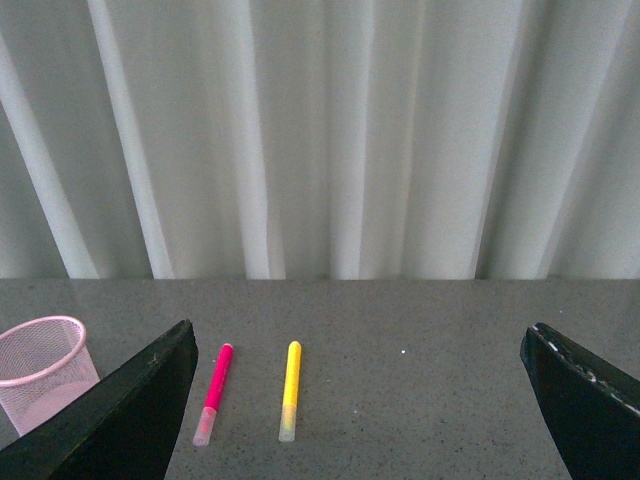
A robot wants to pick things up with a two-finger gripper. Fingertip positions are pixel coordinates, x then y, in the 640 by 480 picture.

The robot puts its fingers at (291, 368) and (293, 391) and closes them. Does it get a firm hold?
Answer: No

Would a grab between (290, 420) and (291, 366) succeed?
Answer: No

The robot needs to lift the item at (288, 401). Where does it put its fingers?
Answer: [[277, 379], [307, 379]]

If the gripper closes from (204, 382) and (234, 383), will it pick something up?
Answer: Yes

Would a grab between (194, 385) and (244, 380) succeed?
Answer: Yes

